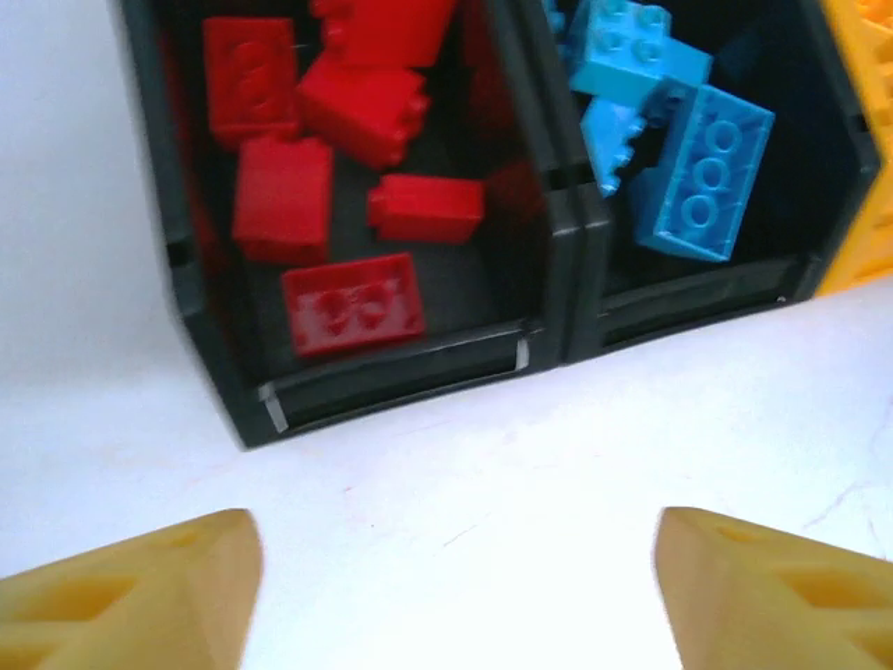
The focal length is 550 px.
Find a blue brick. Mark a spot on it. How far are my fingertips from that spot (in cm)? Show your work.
Where the fingertips would meet: at (456, 538), depth ≈ 9.4 cm
Blue brick: at (689, 201), depth ≈ 21.8 cm
Forward = object depth − fingertip depth = 21.8 − 9.4 = 12.4 cm
Right of the fingertips ≈ 9.5 cm
Down from the fingertips ≈ -8.8 cm
Straight-line distance = √(forward² + right² + down²) = √(12.4² + 9.5² + (-8.8)²) = 17.9 cm
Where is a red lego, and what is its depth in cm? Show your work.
Pixel: (360, 303)
Edges: (289, 315), (418, 295)
Apparent size = √((418 − 289)² + (315 − 295)²) = 131 px
Physical size ≈ 4.9 cm
Depth = focal length × physical size / apparent size = 550 × 4.9 / 131 = 20.6 cm
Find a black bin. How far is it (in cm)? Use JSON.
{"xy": [497, 292], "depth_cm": 23.0}
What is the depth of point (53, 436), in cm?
20.5
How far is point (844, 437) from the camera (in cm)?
26.3
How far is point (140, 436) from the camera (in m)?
0.21
